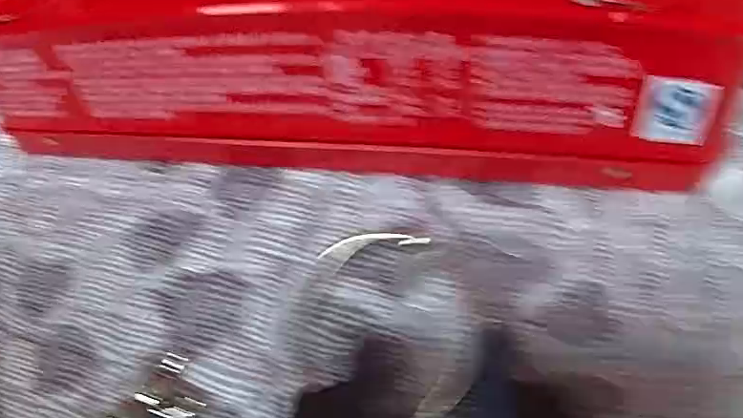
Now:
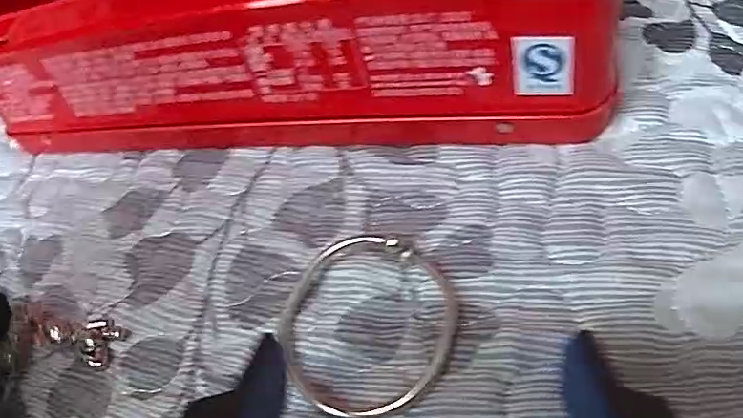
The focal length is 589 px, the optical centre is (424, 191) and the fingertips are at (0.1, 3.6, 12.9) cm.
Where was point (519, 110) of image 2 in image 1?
[637, 155]
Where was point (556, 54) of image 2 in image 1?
[691, 100]
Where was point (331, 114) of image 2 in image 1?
[419, 142]
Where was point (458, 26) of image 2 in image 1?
[598, 59]
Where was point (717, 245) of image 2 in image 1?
out of view
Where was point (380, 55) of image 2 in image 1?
[497, 82]
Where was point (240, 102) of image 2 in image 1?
[305, 118]
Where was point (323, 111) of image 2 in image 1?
[409, 137]
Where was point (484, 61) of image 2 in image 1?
[615, 100]
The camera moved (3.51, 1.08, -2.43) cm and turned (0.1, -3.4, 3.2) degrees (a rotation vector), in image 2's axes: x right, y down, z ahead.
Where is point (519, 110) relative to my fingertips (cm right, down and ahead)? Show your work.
In image 1: (637, 155)
Lens distortion: small
Corrected for the turn = (637, 155) rotated by (-0.1, 3.4, -3.2) degrees = (675, 142)
Parallax in x = 675 - 519 = 156 px
Pixels from centre = 675 - 424 = 251 px
Depth = (focal length * move right - pixels from centre * move ahead) / parallax = (589 * 3.51 - 251 * (-2.43)) / 156 = (2067.39 - (-609.93)) / 156 = 2677.32 / 156 = 17.2 cm
Right of the camera = (x - centre x) * depth / focal length = (519 - 424) * 17.2 / 589 = 2.8 cm
Down from the camera = (y - centre y) * depth / focal length = (110 - 191) * 17.2 / 589 = -2.4 cm
Offset = (right, down, depth) - fingertips = (2.8, -2.4, 17.2) - (0.1, 3.6, 12.9) = (2.7, -6.0, 4.3) cm
Between the fingers? no
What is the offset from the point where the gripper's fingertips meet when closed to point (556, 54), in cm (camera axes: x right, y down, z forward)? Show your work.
In image 1: (691, 100)
Lens distortion: too large to triangulate
Depth: about 14.9 cm
Right of the camera: about 3.5 cm
Down from the camera: about -3.6 cm
Offset = (right, down, depth) - fingertips = (3.5, -3.6, 14.9) - (0.1, 3.6, 12.9) = (3.4, -7.2, 2.0) cm
Between the fingers? no
